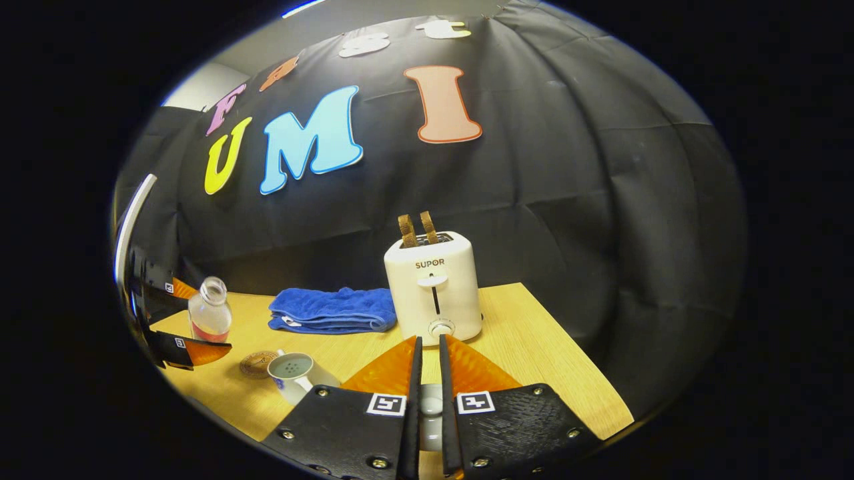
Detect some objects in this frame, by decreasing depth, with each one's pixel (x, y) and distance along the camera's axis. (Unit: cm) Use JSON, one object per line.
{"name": "blue letter M", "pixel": [329, 125], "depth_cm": 43.6}
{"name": "blue towel", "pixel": [346, 310], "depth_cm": 37.9}
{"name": "white toaster", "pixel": [434, 287], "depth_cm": 26.2}
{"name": "white mug", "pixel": [295, 375], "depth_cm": 16.4}

